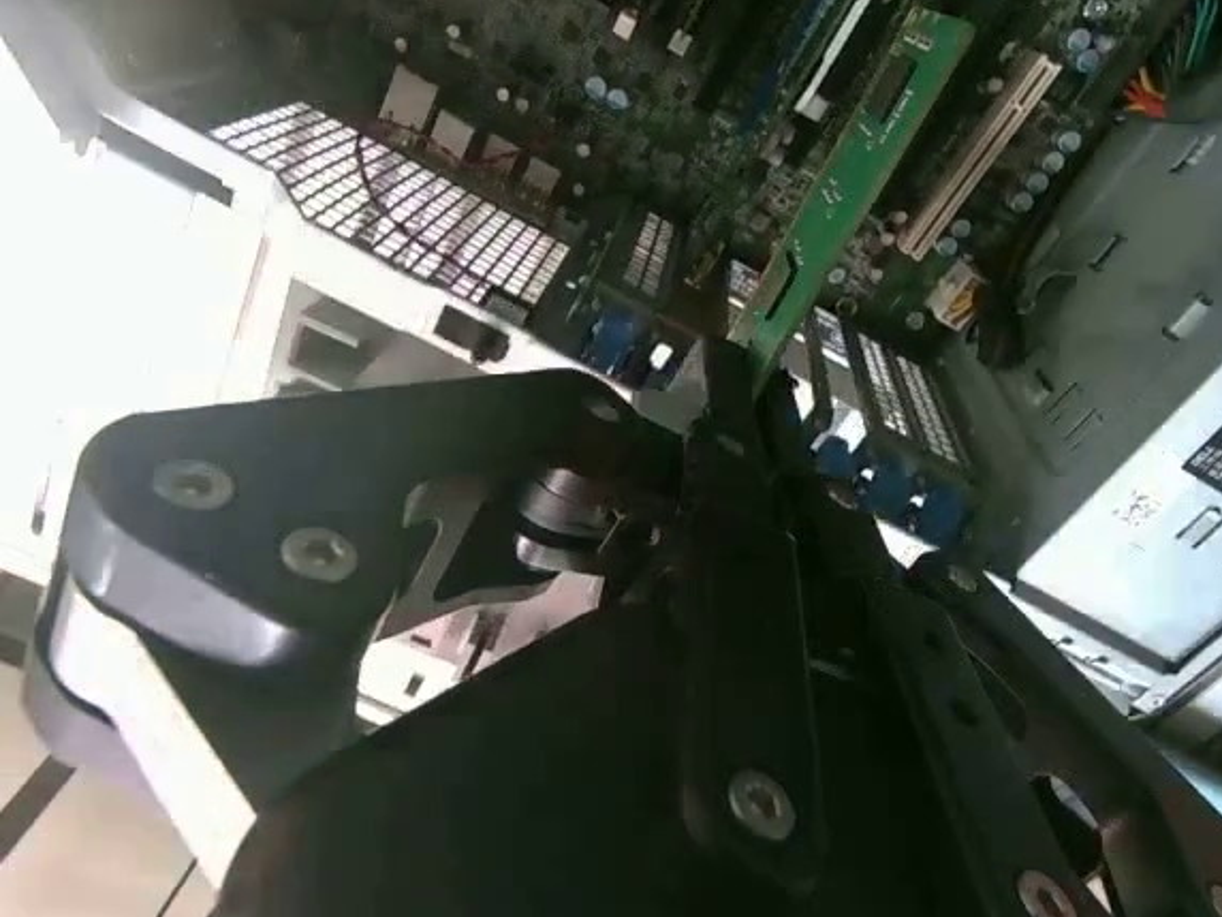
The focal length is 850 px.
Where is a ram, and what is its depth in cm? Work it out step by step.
Location: (859, 167)
Edge pixels: (749, 349), (947, 16)
Size in the image = √((947 − 749)² + (349 − 16)²) = 387 px
True size ≈ 6.9 cm
Depth = focal length × true size / size in the image = 850 × 6.9 / 387 = 15.2 cm
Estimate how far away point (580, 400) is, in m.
0.117
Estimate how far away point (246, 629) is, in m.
0.068
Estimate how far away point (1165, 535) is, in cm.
24.6
